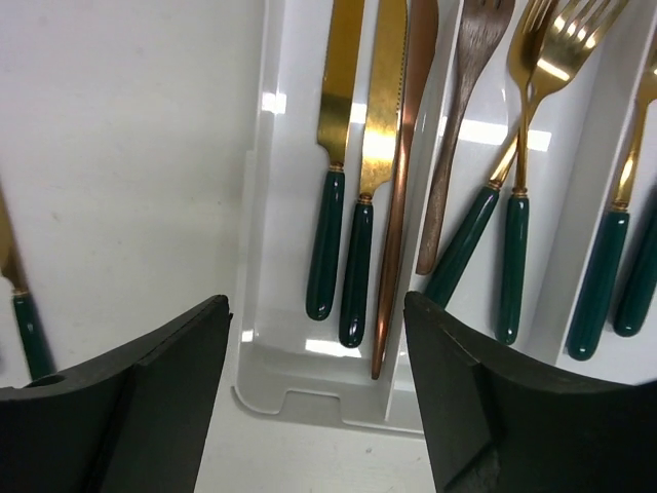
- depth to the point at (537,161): 20.8 cm.
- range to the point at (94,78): 21.0 cm.
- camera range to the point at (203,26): 20.2 cm.
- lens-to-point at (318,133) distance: 20.7 cm.
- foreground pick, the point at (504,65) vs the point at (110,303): The point at (504,65).
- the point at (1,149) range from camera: 22.0 cm.
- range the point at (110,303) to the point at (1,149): 10.2 cm.
